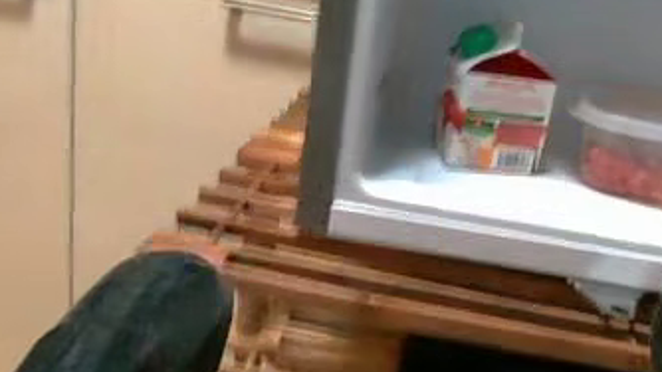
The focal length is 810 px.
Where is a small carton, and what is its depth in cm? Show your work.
Location: (500, 95)
Edges: (485, 171), (512, 25)
Span in the image = √((512 − 485)² + (171 − 25)²) = 148 px
Physical span ≈ 10.5 cm
Depth = focal length × physical span ÷ span in the image = 810 × 10.5 ÷ 148 = 57.5 cm
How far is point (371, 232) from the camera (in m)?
0.529
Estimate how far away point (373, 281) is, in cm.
50.4
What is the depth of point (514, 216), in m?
0.527
